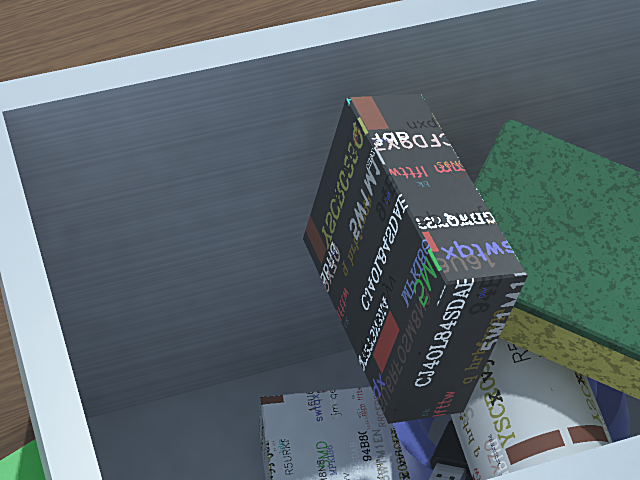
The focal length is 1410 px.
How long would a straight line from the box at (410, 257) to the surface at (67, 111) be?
0.129 m
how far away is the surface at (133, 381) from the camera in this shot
0.636 m
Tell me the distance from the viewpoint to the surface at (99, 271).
0.560 m
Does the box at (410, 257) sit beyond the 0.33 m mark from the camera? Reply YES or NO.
YES
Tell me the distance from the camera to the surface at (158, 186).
0.530 m
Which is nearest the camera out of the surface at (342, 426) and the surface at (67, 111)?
the surface at (67, 111)
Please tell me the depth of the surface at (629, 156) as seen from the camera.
0.622 m
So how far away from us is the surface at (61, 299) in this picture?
0.567 m
